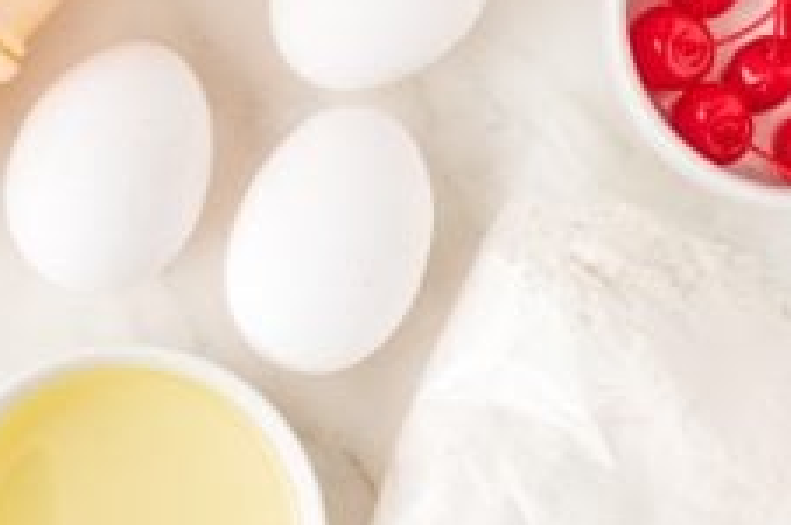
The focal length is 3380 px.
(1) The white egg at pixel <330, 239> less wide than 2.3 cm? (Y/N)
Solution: N
